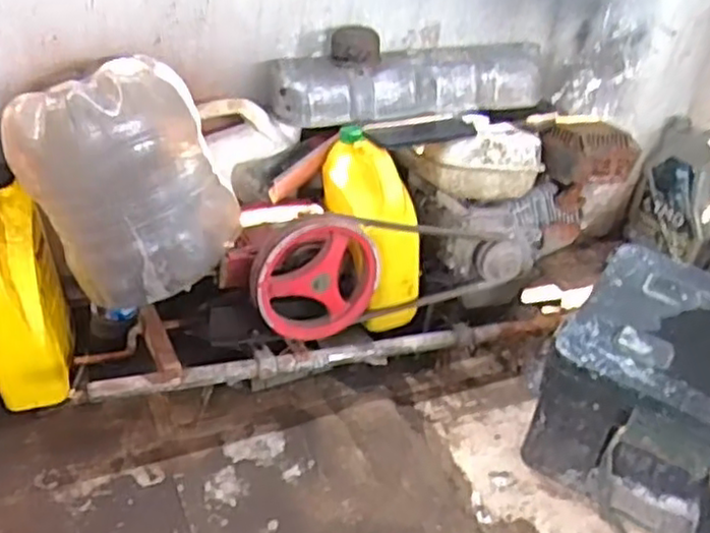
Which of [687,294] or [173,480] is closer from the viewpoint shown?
[173,480]

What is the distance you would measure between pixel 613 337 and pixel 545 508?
26.8 centimetres

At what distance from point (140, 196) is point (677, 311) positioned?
801 millimetres

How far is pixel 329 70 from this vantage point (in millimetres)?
1115

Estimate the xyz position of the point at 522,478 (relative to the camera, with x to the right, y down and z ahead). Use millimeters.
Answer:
(252, 320, 1091)

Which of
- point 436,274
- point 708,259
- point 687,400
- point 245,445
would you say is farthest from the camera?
point 708,259

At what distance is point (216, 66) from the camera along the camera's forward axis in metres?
1.119

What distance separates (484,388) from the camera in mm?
1248

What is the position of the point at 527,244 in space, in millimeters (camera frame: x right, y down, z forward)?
(293, -37, 1231)

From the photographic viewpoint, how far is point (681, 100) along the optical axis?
153.2cm

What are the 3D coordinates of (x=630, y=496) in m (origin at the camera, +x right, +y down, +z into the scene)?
(0.398, 0.333, 1.046)

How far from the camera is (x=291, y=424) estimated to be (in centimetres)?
110.4

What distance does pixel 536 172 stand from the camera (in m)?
1.171

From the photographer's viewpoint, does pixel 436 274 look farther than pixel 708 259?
No

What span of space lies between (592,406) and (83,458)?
0.712 meters

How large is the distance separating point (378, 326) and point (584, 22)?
2.257 feet

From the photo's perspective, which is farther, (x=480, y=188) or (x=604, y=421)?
(x=480, y=188)

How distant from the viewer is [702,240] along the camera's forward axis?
1.534 metres

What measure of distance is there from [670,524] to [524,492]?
0.205 metres

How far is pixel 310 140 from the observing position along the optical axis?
1184 millimetres

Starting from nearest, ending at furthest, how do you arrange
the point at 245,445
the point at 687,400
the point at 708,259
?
the point at 687,400 → the point at 245,445 → the point at 708,259

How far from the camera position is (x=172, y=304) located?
121.4 centimetres

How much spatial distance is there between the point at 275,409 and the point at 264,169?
38.1cm
